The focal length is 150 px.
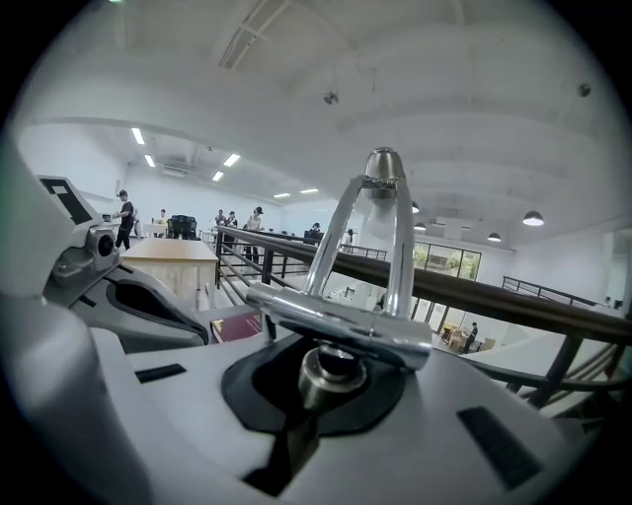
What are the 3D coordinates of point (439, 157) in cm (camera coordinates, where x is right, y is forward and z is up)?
(293.0, 262.2, 225.8)

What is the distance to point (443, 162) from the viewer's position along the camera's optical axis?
2708mm

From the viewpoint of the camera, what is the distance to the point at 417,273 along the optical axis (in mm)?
385

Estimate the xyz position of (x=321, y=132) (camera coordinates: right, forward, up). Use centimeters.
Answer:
(6.9, 269.9, 254.6)

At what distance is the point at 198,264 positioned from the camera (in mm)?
1040

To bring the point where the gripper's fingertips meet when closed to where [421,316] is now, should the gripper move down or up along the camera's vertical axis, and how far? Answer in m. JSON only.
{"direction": "down", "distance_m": 3.188}

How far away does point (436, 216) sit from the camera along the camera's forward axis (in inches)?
195.57

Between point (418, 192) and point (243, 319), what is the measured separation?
595.8 cm

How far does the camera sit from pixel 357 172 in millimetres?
3926

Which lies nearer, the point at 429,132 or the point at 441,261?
the point at 429,132

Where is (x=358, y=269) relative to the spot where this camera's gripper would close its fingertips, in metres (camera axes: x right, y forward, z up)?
(0.148, 0.393, -0.012)

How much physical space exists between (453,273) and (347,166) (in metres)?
6.05

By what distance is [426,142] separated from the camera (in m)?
2.41

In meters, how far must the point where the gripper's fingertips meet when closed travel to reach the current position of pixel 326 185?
3.60

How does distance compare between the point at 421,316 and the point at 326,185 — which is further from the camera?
the point at 421,316

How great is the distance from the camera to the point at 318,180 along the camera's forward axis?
10.260 feet

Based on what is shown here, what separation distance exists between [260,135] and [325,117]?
1590 mm

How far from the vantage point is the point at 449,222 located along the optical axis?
4.66m

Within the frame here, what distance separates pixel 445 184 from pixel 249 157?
5.17 metres

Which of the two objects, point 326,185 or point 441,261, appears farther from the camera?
point 441,261

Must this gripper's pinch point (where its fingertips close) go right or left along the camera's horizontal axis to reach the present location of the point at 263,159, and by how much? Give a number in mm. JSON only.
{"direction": "left", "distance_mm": 911}

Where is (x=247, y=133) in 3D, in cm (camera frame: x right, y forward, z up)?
(-110.2, 182.7, 182.8)

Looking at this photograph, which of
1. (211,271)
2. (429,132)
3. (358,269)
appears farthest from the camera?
(429,132)

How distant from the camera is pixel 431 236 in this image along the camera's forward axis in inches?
217.20

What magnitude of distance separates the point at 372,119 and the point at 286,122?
173.2cm

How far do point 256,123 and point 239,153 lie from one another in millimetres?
576

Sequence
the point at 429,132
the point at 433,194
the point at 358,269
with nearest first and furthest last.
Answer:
the point at 358,269 → the point at 429,132 → the point at 433,194
